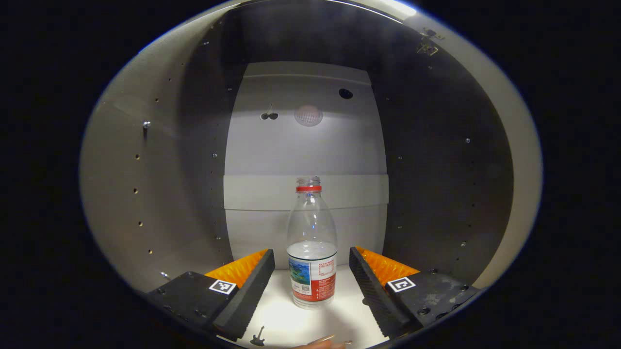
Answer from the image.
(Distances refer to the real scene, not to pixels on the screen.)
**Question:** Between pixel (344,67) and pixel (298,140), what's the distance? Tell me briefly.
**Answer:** Roughly 31.3 centimeters in a straight line.

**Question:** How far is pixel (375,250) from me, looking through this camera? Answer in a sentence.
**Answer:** The camera is 31.2 centimeters from pixel (375,250).

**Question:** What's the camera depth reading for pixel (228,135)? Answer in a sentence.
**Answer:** I'd estimate 28.9 centimeters.

